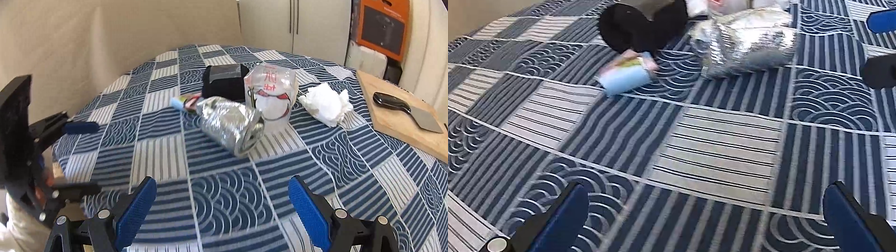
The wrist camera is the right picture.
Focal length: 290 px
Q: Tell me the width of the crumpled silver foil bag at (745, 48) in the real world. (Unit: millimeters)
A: 50 mm
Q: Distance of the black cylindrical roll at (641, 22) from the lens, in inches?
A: 9.9 in
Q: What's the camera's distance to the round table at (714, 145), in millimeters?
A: 193 mm
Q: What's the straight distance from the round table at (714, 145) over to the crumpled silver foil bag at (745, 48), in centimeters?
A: 8.0 cm
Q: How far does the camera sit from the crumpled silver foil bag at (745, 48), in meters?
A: 0.222 m
